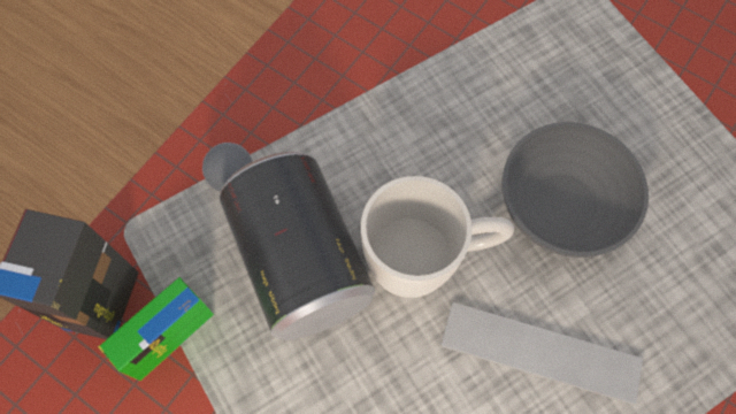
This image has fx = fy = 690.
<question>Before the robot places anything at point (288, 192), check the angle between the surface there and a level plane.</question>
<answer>11 degrees</answer>
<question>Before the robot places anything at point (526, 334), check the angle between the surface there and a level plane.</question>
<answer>0 degrees</answer>
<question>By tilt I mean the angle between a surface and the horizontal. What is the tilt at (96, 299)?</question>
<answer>90 degrees</answer>
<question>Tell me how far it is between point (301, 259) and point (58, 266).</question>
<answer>14.0 centimetres</answer>
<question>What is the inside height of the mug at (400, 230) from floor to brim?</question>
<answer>6.0 centimetres</answer>
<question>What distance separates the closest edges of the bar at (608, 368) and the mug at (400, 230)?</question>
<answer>1.4 centimetres</answer>
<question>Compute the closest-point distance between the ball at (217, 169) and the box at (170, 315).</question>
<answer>7.5 centimetres</answer>
